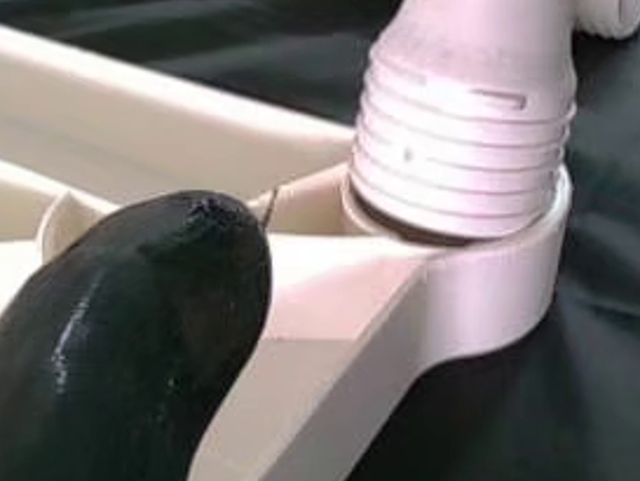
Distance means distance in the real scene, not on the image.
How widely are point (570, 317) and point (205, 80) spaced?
173mm

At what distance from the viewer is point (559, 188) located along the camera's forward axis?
0.800 ft

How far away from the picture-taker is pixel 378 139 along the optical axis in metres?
0.221

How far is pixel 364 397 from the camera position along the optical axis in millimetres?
216

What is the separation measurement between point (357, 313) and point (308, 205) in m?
0.035

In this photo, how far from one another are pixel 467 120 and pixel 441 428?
73 mm

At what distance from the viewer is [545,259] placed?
0.237m

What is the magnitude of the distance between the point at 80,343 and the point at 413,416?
0.558 ft

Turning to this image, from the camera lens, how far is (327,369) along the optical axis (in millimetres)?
228

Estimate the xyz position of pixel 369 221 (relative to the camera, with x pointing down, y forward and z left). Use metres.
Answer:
(-0.005, 0.234, -0.013)

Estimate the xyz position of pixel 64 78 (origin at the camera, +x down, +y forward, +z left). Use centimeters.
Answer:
(-4.9, 29.0, 7.5)

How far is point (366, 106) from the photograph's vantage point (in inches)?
8.82

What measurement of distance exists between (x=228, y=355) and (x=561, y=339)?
169mm

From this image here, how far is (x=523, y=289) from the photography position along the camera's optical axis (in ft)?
0.773

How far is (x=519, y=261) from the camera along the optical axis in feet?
0.754

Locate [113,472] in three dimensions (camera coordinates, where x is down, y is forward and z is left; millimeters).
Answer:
(16, 68, 14)

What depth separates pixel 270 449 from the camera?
190 millimetres

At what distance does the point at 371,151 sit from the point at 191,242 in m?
0.140
